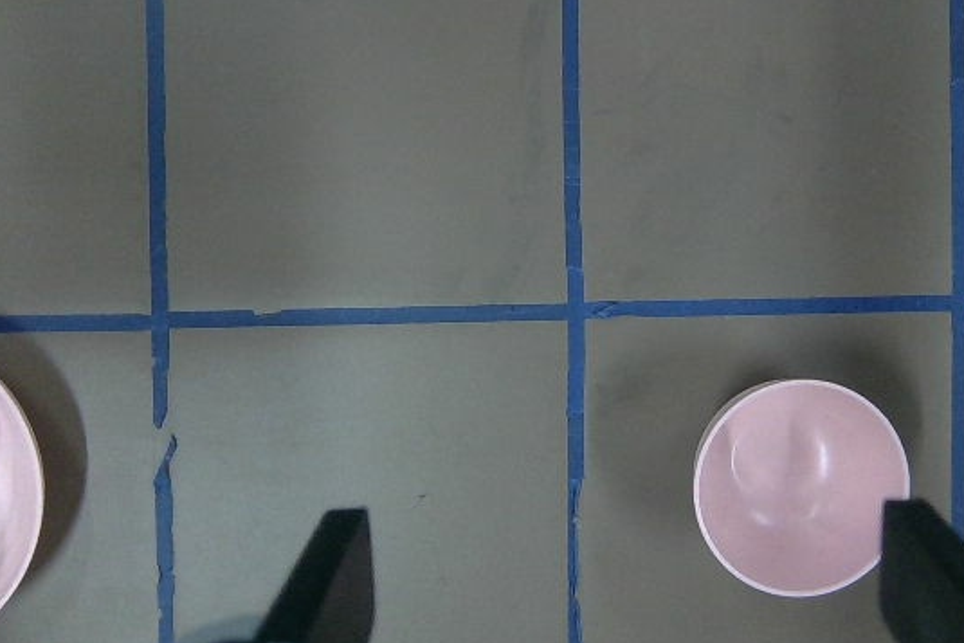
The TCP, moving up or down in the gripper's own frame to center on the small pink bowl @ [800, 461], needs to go 4.8 in down.
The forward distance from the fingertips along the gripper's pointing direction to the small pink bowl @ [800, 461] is 13.1 in.
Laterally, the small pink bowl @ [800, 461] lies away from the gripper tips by 5.2 in right.
